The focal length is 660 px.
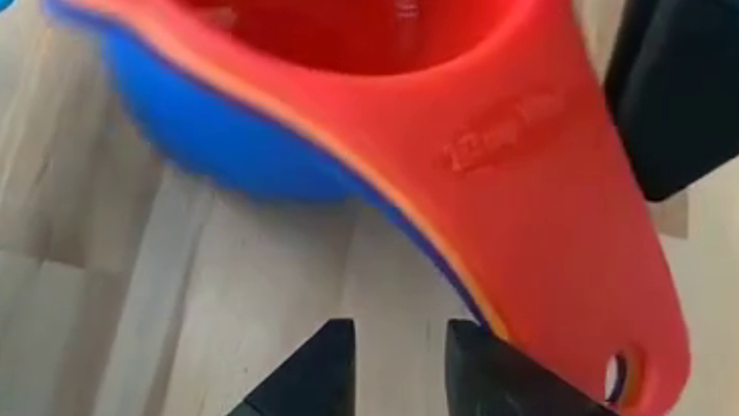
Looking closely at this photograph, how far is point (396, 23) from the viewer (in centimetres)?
13.9

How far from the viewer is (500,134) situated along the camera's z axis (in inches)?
3.87

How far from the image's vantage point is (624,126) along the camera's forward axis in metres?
0.11

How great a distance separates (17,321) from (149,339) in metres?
0.03

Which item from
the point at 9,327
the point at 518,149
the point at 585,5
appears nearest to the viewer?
the point at 518,149

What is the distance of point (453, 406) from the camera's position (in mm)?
96

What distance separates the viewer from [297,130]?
0.298 ft

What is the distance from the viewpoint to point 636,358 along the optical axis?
0.11 m

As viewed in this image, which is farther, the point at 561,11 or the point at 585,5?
the point at 585,5

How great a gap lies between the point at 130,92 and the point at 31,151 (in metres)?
0.03

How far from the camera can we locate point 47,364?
0.12 m

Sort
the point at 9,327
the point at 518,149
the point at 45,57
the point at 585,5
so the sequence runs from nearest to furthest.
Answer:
the point at 518,149
the point at 9,327
the point at 45,57
the point at 585,5

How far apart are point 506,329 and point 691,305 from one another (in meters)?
0.10

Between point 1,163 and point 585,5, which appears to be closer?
point 1,163

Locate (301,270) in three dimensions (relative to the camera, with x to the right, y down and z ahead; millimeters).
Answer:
(-15, 14, 146)

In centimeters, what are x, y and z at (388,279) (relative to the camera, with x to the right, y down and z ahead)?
(0.4, 1.6, 15.1)

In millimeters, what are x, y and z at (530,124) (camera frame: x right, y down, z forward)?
(24, -12, 101)

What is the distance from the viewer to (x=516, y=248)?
97 millimetres

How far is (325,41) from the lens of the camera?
0.14m

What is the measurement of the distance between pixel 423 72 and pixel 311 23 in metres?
0.05

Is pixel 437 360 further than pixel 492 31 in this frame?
Yes

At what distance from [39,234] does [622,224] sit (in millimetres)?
112

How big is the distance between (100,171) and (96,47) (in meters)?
0.03
